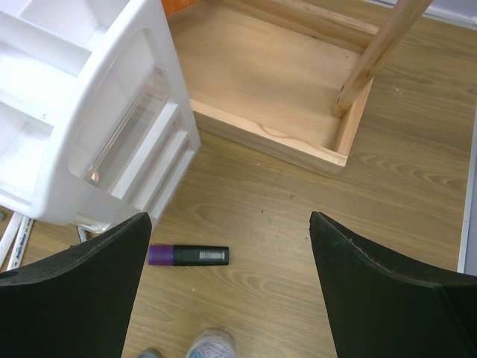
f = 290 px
- the white pen at <25, 227> horizontal side vs hand: left
- the purple marker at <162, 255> distance from fingertips (centimeters): 26.0
- the white pen at <25, 227> forward distance from tips along the approach axis (centimeters): 12.5
